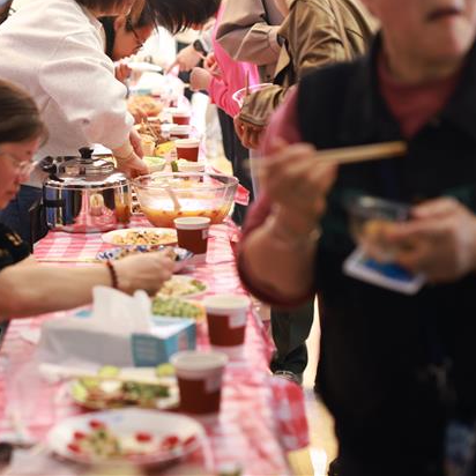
Depth estimate for the man wearing cap @ [455, 194], please. Answer in meters. Use a full sentence.
Relative to the camera, the man wearing cap @ [455, 194] sits at a depth of 2.10 metres.
What does the white plate @ [129, 436] measure lengthwise? Answer in meters. Use a full sentence.
The longest visible dimension of the white plate @ [129, 436] is 0.21 metres.
How long do you think the wooden chopsticks is? Answer in meters. Use a full sentence.
In the real world, the longest dimension of the wooden chopsticks is about 0.20 metres.
How far back from the lens is the wooden chopsticks? Answer in meters. Use a full sentence.
Looking through the camera, the wooden chopsticks is about 2.09 metres away.
